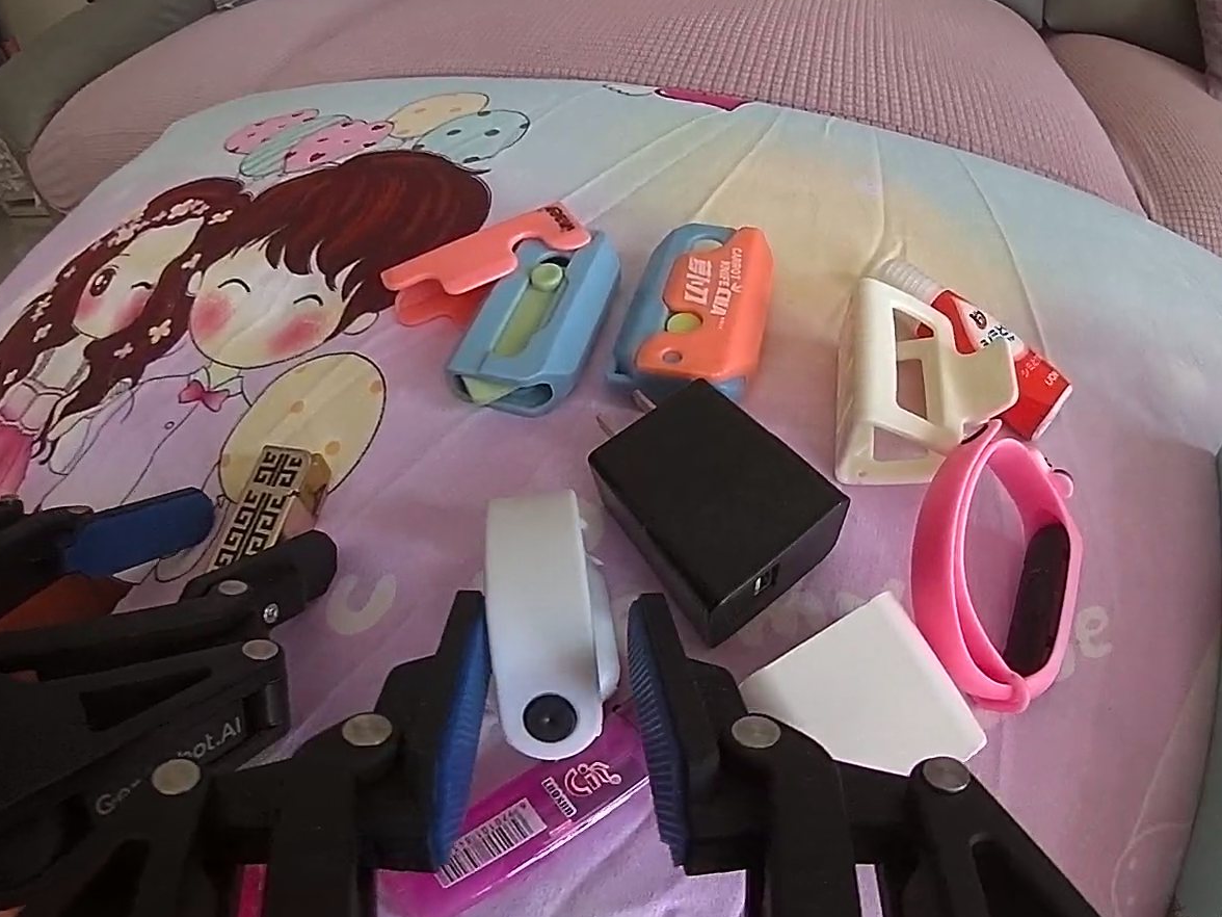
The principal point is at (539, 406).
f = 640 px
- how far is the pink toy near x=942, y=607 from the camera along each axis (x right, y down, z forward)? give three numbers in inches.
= (3.2, 1.3, 4.4)
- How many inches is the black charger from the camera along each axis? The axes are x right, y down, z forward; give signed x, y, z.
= (1.5, 0.5, 5.3)
